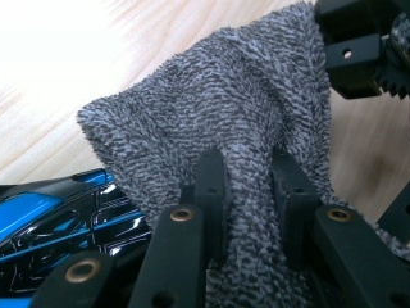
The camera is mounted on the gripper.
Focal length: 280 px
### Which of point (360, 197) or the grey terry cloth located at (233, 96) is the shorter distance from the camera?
the grey terry cloth located at (233, 96)

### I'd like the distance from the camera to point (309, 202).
7 centimetres

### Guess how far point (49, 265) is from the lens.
11 centimetres

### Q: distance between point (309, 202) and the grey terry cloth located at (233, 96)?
4 centimetres

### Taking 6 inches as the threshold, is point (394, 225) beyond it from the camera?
nope

